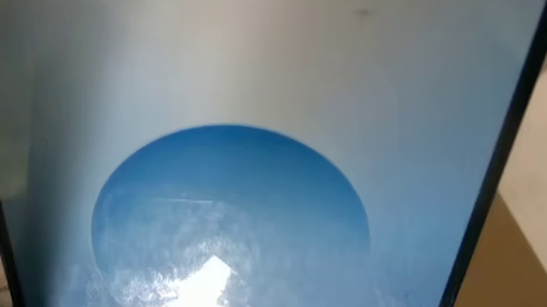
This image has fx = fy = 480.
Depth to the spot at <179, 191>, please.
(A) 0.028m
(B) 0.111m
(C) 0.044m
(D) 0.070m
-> D
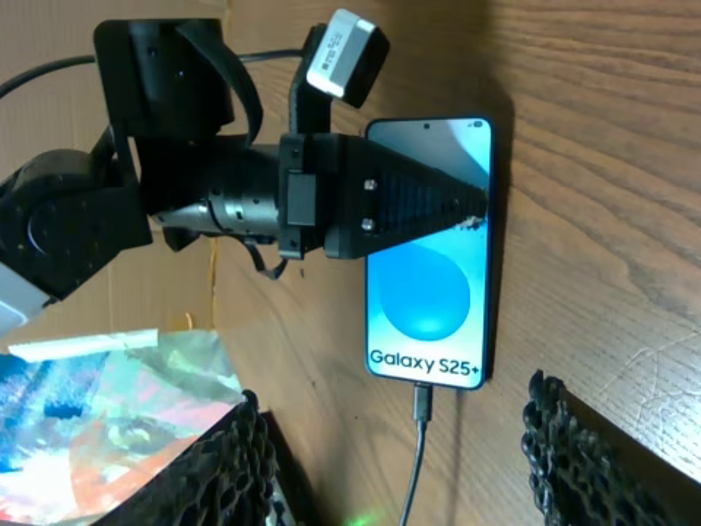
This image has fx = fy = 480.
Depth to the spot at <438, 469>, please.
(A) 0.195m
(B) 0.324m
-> B
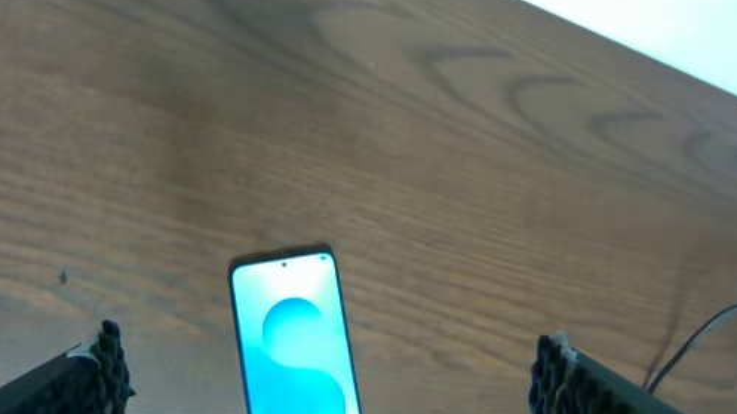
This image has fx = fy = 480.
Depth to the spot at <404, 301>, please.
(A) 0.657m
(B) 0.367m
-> B
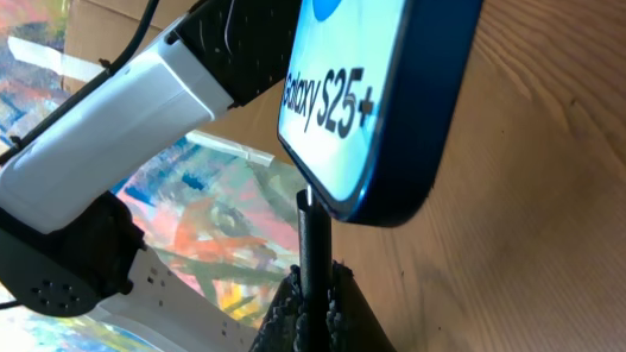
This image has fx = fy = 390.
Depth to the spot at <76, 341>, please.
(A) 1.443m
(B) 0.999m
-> A
